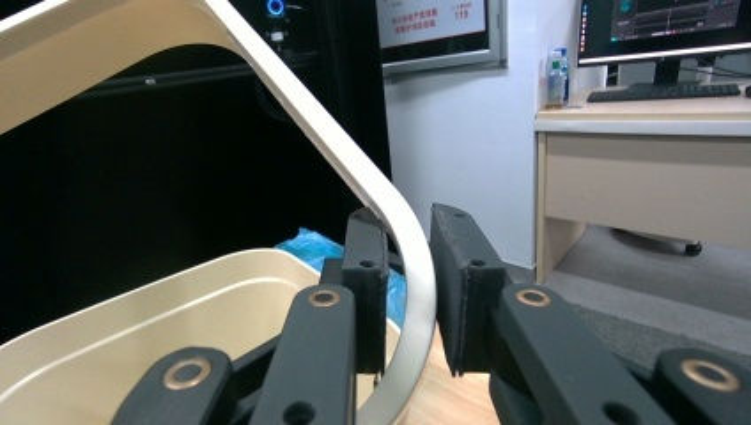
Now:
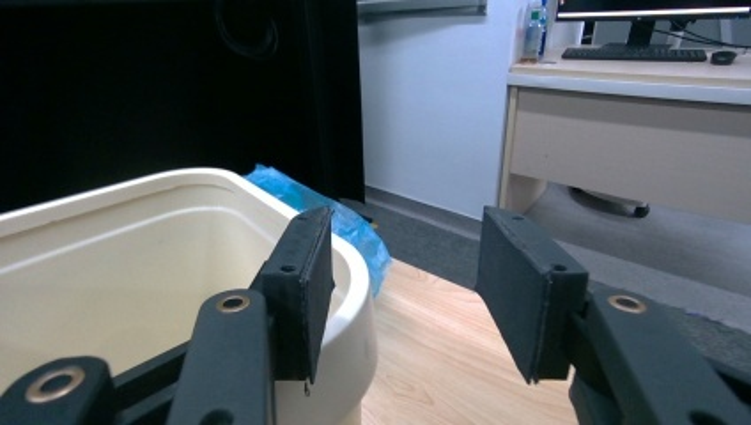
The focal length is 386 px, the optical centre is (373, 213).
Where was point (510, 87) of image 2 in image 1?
[538, 133]
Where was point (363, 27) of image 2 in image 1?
[390, 86]
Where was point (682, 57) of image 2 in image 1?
[714, 93]
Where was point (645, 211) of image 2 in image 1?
[697, 249]
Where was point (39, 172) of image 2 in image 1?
[103, 237]
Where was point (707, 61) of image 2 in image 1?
[741, 95]
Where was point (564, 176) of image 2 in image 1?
[602, 216]
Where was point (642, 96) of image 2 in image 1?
[675, 134]
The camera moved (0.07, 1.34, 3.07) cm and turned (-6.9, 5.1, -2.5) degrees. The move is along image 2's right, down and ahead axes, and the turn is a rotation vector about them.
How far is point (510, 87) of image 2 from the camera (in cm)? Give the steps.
In image 1: (538, 133)
Lens distortion: small
With the camera's turn undone = (538, 133) rotated by (6.9, -5.1, 2.5) degrees = (507, 93)
Disparity in y = 93 − 87 = 6 px, too small to triangulate
Depth by eye ≈ 139.1 cm
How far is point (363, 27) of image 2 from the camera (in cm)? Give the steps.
In image 1: (390, 86)
Lens distortion: small
With the camera's turn undone = (390, 86) rotated by (6.9, -5.1, 2.5) degrees = (362, 32)
Disparity in y = 32 − 27 = 5 px, too small to triangulate
Depth by eye ≈ 166.7 cm
